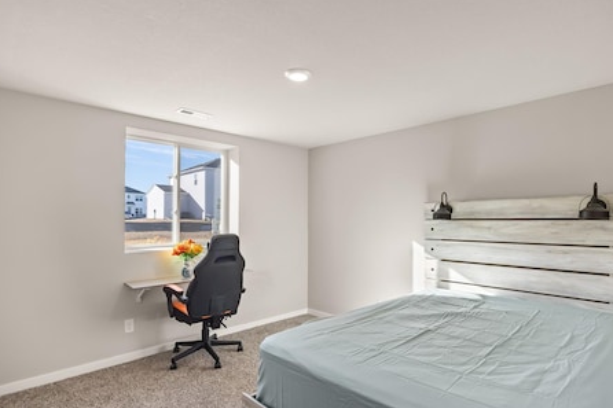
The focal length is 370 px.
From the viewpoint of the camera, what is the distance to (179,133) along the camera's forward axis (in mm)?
4063

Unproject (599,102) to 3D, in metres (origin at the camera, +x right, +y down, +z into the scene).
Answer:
(2.27, -0.78, 2.75)

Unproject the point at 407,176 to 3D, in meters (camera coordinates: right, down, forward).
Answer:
(1.12, -0.29, 4.02)

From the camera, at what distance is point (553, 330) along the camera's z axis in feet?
7.06

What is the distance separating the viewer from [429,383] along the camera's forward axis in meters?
1.44

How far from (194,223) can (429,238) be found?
261 centimetres

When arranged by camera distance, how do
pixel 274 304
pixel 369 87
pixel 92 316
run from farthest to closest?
pixel 274 304 > pixel 92 316 > pixel 369 87

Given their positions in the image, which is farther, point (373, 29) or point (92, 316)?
point (92, 316)

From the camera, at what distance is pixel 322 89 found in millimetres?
2962

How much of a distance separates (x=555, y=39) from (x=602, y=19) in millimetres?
232

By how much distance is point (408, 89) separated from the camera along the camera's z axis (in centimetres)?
292

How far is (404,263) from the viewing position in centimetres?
400

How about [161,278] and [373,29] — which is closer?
[373,29]

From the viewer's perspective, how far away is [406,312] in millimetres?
2606

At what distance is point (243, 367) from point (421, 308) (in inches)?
67.5

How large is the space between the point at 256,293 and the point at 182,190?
150cm

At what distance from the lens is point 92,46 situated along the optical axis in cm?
233

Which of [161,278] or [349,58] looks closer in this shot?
[349,58]

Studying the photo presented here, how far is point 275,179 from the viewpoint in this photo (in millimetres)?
4869

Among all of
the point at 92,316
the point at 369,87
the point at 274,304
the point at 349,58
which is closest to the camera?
the point at 349,58

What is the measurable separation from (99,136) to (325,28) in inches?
97.6

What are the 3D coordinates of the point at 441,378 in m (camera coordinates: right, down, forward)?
(0.57, 0.73, 1.50)

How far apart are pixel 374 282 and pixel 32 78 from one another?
3622 millimetres
